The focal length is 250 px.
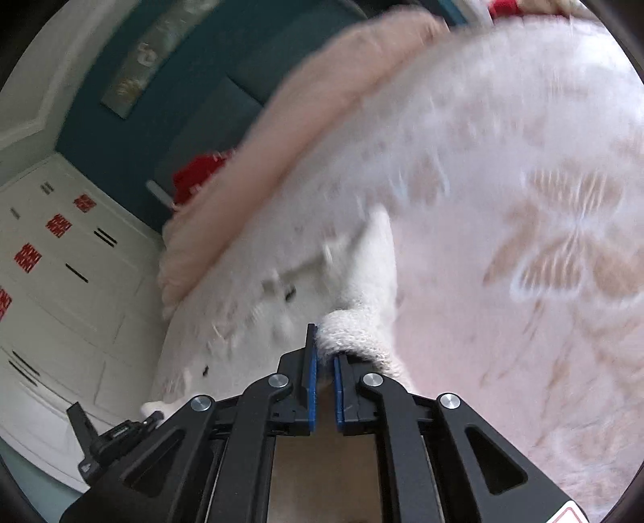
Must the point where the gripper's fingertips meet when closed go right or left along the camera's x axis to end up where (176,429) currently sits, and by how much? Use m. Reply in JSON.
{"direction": "left", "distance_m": 0.045}

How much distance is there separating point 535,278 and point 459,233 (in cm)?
7.8

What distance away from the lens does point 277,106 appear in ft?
2.966

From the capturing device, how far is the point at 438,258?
18.4 cm

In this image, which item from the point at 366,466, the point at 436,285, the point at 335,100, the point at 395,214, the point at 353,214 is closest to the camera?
the point at 366,466

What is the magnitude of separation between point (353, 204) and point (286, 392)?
288mm

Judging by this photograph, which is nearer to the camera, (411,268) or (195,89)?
(411,268)

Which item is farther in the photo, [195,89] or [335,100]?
[195,89]

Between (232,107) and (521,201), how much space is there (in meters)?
1.711

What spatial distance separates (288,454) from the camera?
169 mm

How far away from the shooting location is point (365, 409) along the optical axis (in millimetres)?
71

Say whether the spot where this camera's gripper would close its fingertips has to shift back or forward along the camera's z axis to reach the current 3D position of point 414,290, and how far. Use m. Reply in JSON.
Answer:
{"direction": "forward", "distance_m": 0.056}

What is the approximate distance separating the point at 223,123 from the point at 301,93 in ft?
2.864

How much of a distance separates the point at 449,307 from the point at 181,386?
0.531 meters

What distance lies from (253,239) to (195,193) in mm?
737

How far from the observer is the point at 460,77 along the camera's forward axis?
12.99 inches

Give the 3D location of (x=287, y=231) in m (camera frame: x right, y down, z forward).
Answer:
(-0.067, -0.075, 0.458)

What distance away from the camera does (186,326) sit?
64.8 centimetres

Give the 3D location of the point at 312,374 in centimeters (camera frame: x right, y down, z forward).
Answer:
(-0.4, 3.9, 9.0)

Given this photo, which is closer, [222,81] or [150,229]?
[222,81]

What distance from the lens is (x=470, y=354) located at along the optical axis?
0.126 m

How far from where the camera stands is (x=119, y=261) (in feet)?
4.552

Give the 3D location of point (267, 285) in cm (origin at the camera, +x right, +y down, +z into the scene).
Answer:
(-9.0, 2.3, 38.9)

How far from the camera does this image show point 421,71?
0.510m

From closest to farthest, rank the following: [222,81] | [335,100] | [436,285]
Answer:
[436,285] → [335,100] → [222,81]

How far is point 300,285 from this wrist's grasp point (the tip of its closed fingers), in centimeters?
18.9

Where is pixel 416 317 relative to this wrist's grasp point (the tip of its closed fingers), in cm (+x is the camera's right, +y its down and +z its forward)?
(6.6, -0.3, 4.2)
